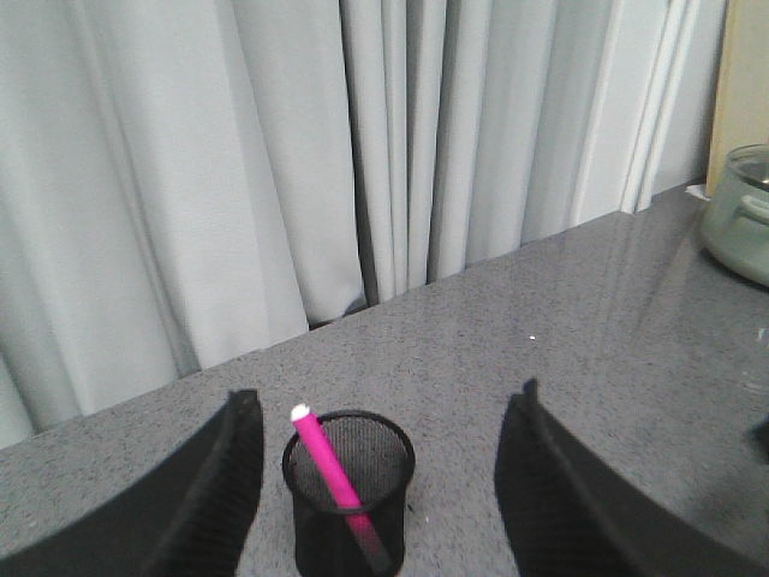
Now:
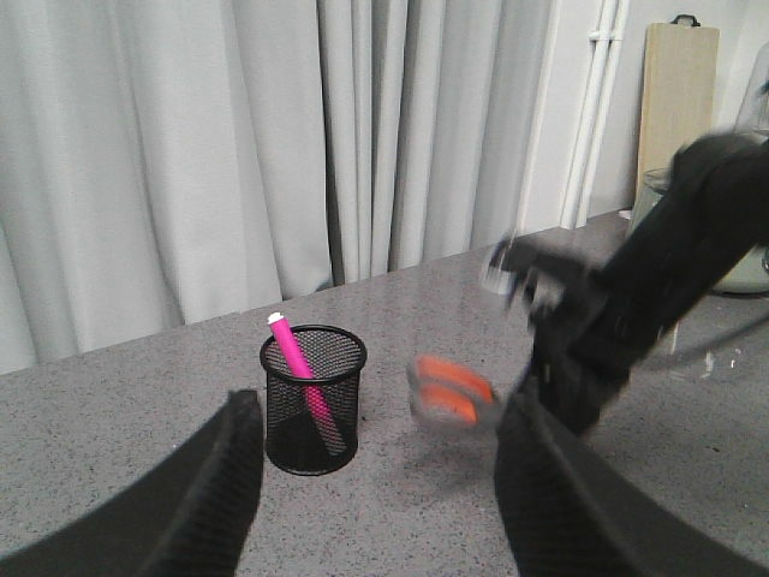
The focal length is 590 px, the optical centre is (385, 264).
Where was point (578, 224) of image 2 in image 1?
[641, 206]
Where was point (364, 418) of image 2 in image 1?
[411, 508]
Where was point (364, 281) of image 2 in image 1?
[401, 299]
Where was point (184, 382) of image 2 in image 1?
hidden
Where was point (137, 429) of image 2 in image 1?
hidden
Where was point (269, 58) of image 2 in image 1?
[281, 52]
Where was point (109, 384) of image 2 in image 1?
[113, 462]
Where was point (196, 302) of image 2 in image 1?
[211, 343]
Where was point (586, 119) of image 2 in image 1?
[656, 86]
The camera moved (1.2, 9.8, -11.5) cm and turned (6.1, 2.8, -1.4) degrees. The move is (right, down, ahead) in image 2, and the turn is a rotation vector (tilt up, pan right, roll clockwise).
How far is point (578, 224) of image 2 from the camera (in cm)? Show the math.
In image 1: (641, 206)
Lens distortion: small
Corrected for the turn = (641, 206) rotated by (-6.1, -2.8, 1.4) degrees = (607, 275)
Parallax in y = 275 − 224 = 51 px
Pixels from centre = 275 − 264 = 11 px
Depth = (focal length × move down − pixels from centre × move ahead) / parallax = (590 × 9.8 − 11 × (-11.5)) / 51 = (5782 − (-126.5)) / 51 = 5908.5 / 51 = 115.9 cm
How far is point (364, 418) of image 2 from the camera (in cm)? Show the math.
In image 1: (411, 508)
Lens distortion: small
Corrected for the turn = (411, 508) rotated by (-6.1, -2.8, 1.4) degrees = (376, 585)
Parallax in y = 585 − 418 = 167 px
Pixels from centre = 585 − 264 = 321 px
Depth = (focal length × move down − pixels from centre × move ahead) / parallax = (590 × 9.8 − 321 × (-11.5)) / 167 = (5782 − (-3691.5)) / 167 = 9473.5 / 167 = 56.7 cm
